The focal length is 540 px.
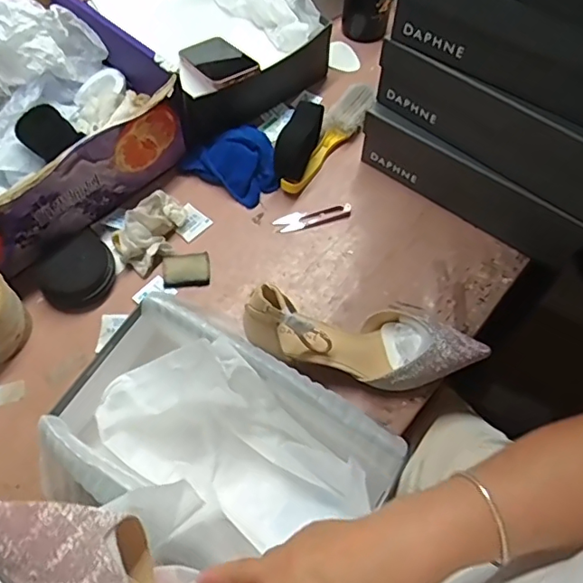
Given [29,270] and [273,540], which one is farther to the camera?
[29,270]

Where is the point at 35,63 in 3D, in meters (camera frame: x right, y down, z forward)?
(-0.329, -0.293, 0.658)

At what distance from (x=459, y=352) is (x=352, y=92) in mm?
417

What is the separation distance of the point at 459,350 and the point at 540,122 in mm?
248

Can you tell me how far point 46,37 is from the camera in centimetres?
65.4

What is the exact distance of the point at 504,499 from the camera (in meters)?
0.37

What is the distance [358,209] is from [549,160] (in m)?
0.24

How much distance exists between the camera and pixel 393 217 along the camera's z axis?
732 millimetres

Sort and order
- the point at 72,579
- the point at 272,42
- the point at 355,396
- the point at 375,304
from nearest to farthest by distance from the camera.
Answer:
the point at 72,579 → the point at 355,396 → the point at 375,304 → the point at 272,42

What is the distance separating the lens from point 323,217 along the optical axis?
722 millimetres

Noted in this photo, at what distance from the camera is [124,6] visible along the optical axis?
80.8 centimetres

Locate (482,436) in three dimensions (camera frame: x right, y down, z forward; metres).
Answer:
(0.209, 0.158, 0.634)

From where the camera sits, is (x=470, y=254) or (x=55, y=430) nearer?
(x=55, y=430)

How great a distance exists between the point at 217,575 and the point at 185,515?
0.05m

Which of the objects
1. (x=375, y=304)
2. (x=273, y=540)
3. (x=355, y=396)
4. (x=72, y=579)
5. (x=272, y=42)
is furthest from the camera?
(x=272, y=42)

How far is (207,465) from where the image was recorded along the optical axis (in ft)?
1.80

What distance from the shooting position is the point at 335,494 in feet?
1.74

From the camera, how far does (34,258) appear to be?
2.121ft

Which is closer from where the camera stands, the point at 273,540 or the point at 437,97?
the point at 273,540

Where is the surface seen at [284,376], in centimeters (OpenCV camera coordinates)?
(-0.8, 7.9, 51.9)

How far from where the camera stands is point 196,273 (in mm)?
678

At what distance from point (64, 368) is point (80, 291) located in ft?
0.31

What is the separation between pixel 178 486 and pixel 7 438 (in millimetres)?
266
